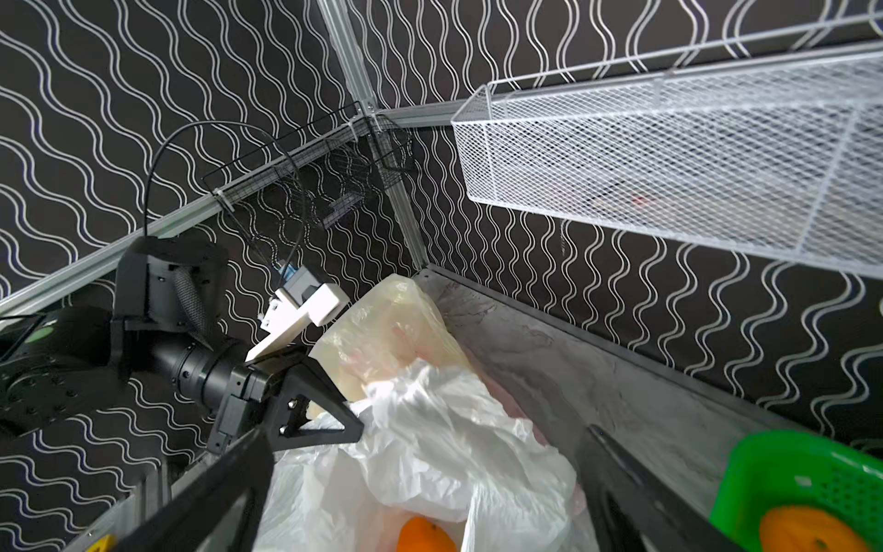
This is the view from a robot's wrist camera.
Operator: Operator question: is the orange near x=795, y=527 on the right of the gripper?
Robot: Yes.
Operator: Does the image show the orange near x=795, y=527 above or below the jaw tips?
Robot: Below.
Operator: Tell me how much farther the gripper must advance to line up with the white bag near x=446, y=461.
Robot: 9.4 centimetres.
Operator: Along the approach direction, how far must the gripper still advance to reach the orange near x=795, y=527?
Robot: 10.3 centimetres.
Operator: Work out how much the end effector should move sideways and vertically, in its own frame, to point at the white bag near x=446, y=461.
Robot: Right 1.3 centimetres, down 14.8 centimetres.
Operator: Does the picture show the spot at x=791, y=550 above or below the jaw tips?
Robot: Below.
